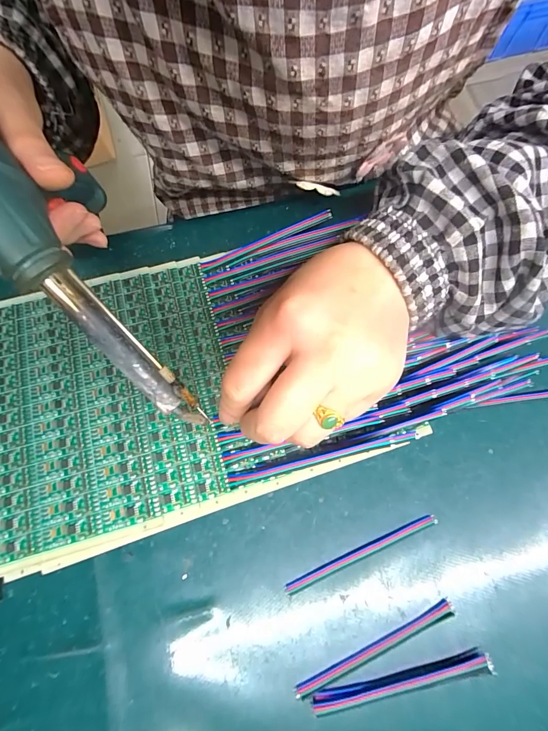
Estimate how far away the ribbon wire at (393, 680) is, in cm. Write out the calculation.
Edges: (312, 703), (490, 659)
True span ≈ 9.9 cm
Span in the image = √((490 − 312)² + (703 − 659)²) = 183 px
Focal length ≈ 340 px
Depth = focal length × true span ÷ span in the image = 340 × 9.9 ÷ 183 = 18.4 cm
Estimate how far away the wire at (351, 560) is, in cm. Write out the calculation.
Edges: (284, 590), (434, 516)
True span ≈ 10.0 cm
Span in the image = √((434 − 284)² + (590 − 516)²) = 167 px
Depth = focal length × true span ÷ span in the image = 340 × 10.0 ÷ 167 = 20.4 cm
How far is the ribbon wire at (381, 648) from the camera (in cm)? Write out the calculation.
Edges: (295, 695), (451, 604)
True span ≈ 10.0 cm
Span in the image = √((451 − 295)² + (695 − 604)²) = 181 px
Depth = focal length × true span ÷ span in the image = 340 × 10.0 ÷ 181 = 18.8 cm
